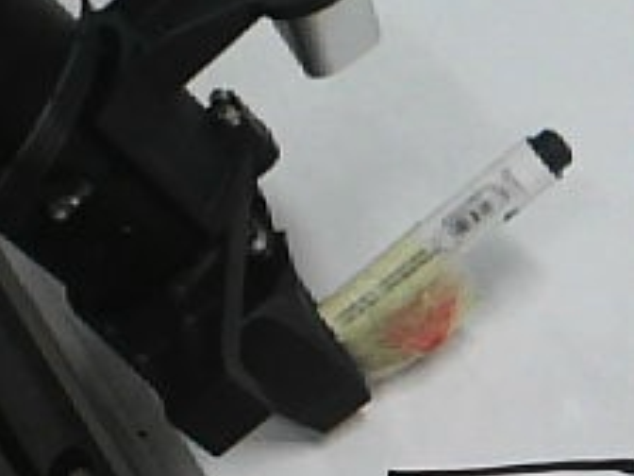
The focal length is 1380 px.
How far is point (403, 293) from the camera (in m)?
0.42
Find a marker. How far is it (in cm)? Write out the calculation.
Position in the image: (400, 310)
Edges: (350, 350), (564, 169)
Span in the image = sqrt((564 - 350)^2 + (350 - 169)^2) = 280 px
Actual span: about 8.5 cm
Distance from the camera = focal length * actual span / span in the image = 1380 * 8.5 / 280 = 41.9 cm
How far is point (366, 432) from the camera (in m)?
0.43
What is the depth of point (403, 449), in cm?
42.7
